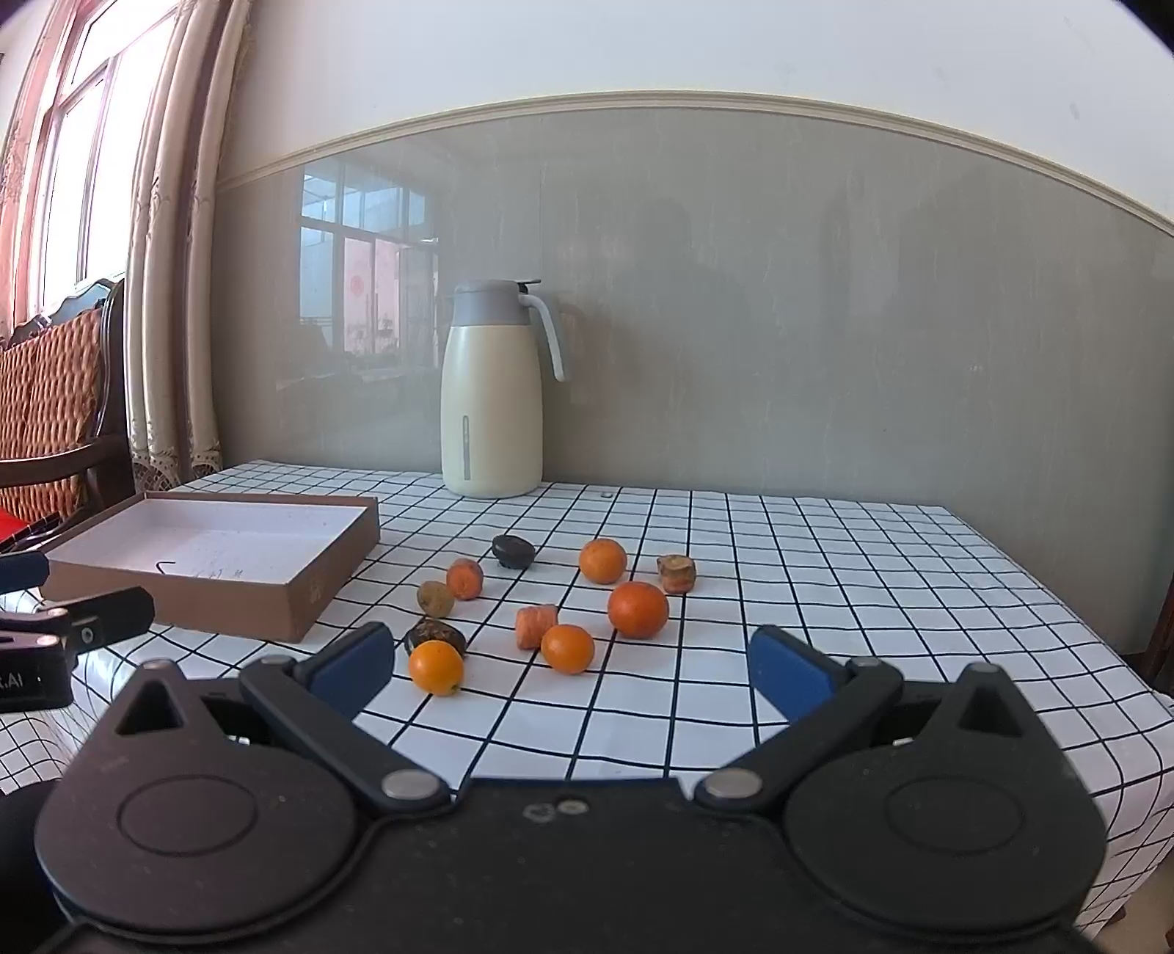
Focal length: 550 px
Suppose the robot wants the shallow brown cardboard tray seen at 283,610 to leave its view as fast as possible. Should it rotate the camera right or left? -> right
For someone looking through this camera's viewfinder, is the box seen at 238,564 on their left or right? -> left
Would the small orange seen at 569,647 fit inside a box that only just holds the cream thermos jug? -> yes
